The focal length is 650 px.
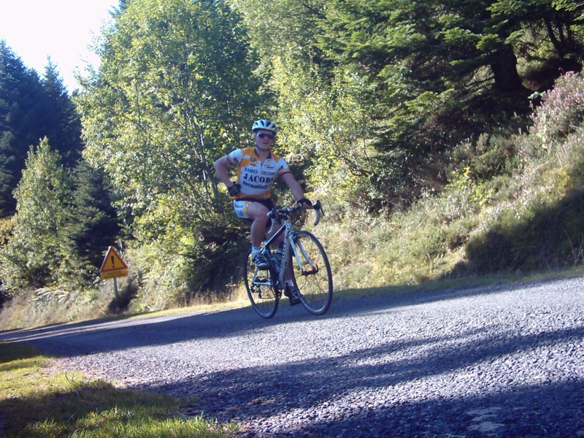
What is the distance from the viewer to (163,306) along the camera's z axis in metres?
27.6

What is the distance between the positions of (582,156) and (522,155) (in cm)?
195

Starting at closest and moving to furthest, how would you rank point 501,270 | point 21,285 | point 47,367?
point 47,367 → point 501,270 → point 21,285

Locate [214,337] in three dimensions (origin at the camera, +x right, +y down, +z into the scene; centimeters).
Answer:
(-92, 141, 776)

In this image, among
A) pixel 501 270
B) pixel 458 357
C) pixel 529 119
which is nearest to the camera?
pixel 458 357

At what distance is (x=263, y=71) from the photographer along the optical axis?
26484 mm

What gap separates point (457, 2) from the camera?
16594mm

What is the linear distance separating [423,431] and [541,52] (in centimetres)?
1790

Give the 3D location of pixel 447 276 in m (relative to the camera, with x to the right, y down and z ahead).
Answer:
(3.19, 1.17, 13.38)

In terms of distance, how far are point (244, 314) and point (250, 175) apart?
3.03 m

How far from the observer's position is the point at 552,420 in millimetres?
3121

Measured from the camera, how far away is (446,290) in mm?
9781

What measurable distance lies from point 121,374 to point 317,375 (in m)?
2.31

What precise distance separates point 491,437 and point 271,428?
1.25 m

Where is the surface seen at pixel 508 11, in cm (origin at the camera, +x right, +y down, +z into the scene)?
(514, -493, 1552)

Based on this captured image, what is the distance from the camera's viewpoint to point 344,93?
1916 centimetres

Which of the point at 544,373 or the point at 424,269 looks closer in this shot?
the point at 544,373

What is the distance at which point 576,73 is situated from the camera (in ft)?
50.3

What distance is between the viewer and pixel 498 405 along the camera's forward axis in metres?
3.46

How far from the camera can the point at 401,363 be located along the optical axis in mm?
4750

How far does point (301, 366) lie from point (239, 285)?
53.4 ft

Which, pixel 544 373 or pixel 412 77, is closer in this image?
pixel 544 373
